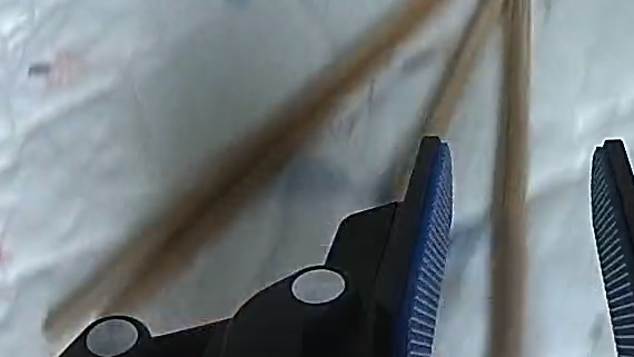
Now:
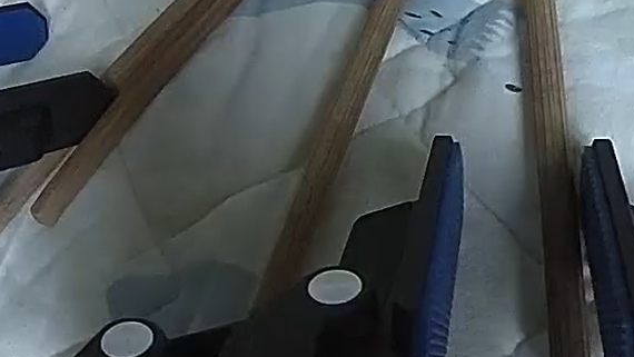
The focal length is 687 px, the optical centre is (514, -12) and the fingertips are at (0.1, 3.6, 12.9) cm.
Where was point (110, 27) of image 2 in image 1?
[152, 175]
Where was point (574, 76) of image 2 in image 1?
[532, 304]
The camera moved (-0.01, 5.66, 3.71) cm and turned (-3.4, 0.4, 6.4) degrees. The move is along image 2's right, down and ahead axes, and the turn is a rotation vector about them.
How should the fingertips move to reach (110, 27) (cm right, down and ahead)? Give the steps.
Same point in image 1: (152, 175)
Lens distortion: too large to triangulate
Depth ≈ 18.3 cm
Right of the camera ≈ -12.3 cm
Down from the camera ≈ 1.2 cm
From the fingertips = (right, down, depth) − fingertips = (-12.3, 1.2, 18.3) − (0.1, 3.6, 12.9) = (-12.4, -2.4, 5.4) cm
Between the fingers? no
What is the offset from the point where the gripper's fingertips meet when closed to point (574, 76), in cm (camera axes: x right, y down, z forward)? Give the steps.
Same point in image 1: (532, 304)
Lens distortion: too large to triangulate
Depth ≈ 14.5 cm
Right of the camera = (x − centre x) × depth ÷ focal length = (574 − 514) × 14.5 ÷ 687 = 1.3 cm
Down from the camera = (y − centre y) × depth ÷ focal length = (76 − (-12)) × 14.5 ÷ 687 = 1.9 cm
From the fingertips = (right, down, depth) − fingertips = (1.3, 1.9, 14.5) − (0.1, 3.6, 12.9) = (1.2, -1.7, 1.6) cm
Between the fingers? no
